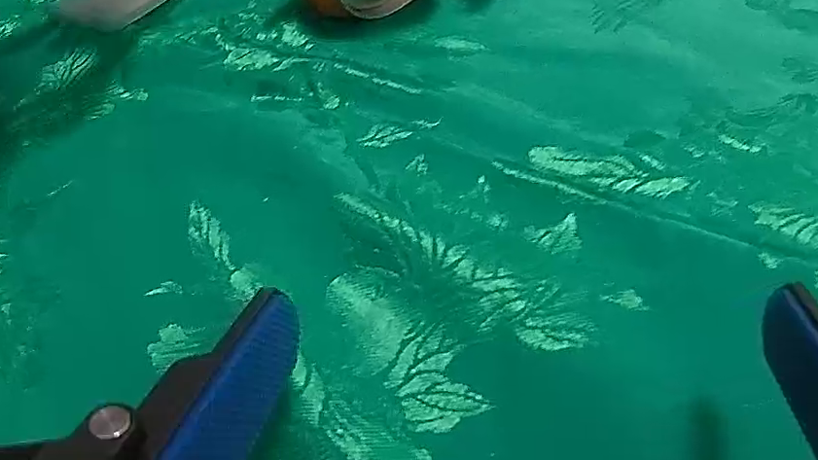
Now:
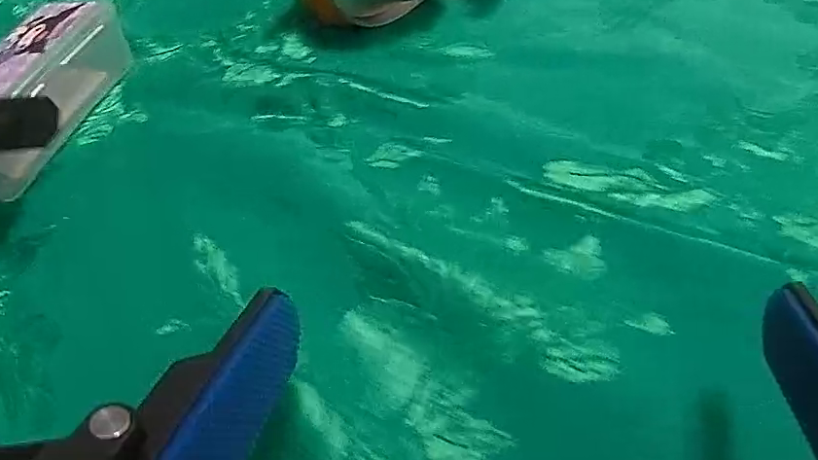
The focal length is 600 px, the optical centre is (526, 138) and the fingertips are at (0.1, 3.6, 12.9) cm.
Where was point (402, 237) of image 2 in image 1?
[390, 210]
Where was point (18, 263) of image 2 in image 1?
[17, 227]
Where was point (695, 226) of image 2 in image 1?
[673, 211]
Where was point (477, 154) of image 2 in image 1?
[465, 137]
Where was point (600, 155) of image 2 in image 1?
[584, 142]
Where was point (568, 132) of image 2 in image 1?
[554, 121]
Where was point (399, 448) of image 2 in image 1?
[378, 409]
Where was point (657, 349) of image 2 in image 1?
[633, 323]
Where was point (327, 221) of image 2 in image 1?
[319, 194]
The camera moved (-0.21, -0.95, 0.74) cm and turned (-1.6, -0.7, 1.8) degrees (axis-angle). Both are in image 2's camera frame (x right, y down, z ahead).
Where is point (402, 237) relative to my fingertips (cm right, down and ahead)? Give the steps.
In image 1: (390, 210)
Lens distortion: small
With the camera's turn undone = (390, 210) rotated by (1.6, 0.7, -1.8) degrees = (400, 197)
Parallax in y = 197 - 237 = -40 px
Pixels from centre = 197 - 138 = 59 px
Depth = (focal length · move down - pixels from centre · move ahead) / parallax = (600 · (-0.95) - 59 · 0.74) / (-40) = (-570 - 43.66) / (-40) = -613.66 / (-40) = 15.3 cm
Right of the camera ≈ -3.3 cm
Down from the camera ≈ 2.6 cm
Offset = (right, down, depth) - fingertips = (-3.3, 2.6, 15.3) - (0.1, 3.6, 12.9) = (-3.4, -1.0, 2.4) cm
Between the fingers? no
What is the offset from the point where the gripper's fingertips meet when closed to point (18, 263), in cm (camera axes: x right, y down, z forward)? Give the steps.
In image 1: (17, 227)
Lens distortion: too large to triangulate
Estimated depth ≈ 14.2 cm
Right of the camera ≈ -16.9 cm
Down from the camera ≈ 4.1 cm
Offset = (right, down, depth) - fingertips = (-16.9, 4.1, 14.2) - (0.1, 3.6, 12.9) = (-17.0, 0.5, 1.3) cm
Between the fingers? no
